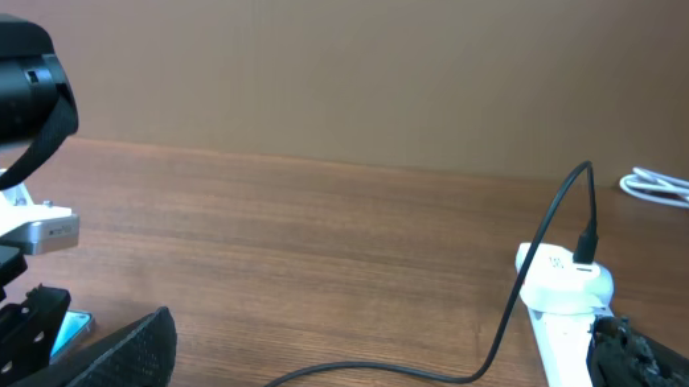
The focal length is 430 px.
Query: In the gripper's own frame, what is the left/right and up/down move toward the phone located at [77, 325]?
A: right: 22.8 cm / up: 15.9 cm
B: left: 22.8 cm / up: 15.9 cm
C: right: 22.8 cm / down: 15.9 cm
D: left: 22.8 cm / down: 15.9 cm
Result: D
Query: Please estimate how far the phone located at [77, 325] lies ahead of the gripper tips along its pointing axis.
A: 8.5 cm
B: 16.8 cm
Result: B
